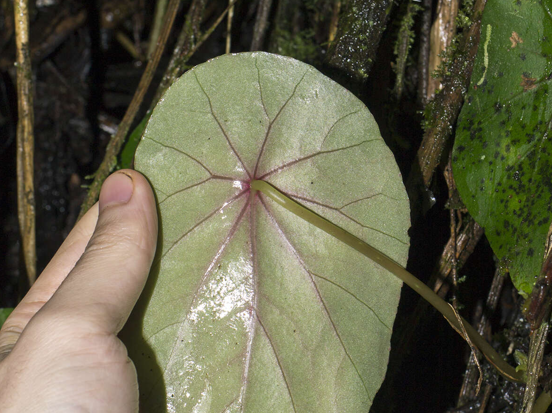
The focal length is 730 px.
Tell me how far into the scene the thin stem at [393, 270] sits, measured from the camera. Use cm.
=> 25 centimetres
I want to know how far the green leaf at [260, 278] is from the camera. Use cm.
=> 25 centimetres
